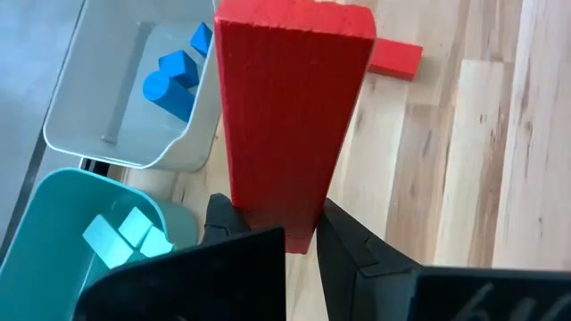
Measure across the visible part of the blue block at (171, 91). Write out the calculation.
Real size: about 2.7 cm
Edge pixels: (162, 107), (177, 82)
Size in pixels = sqrt((177 - 162)^2 + (107 - 82)^2) = 29 px
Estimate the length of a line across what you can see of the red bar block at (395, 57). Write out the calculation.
Real size: about 3.2 cm
Edge pixels: (391, 76), (399, 42)
Size in pixels = sqrt((399 - 391)^2 + (76 - 42)^2) = 35 px
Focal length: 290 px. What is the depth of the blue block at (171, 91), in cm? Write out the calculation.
Depth = focal length * real size / size in pixels = 290 * 2.7 / 29 = 27.0 cm
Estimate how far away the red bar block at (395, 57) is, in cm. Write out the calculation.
Depth = focal length * real size / size in pixels = 290 * 3.2 / 35 = 26.5 cm
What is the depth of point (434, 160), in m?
0.26
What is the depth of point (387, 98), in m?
0.28
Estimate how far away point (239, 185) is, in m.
0.08
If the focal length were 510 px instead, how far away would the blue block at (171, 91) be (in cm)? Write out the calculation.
Depth = focal length * real size / size in pixels = 510 * 2.7 / 29 = 47.5 cm
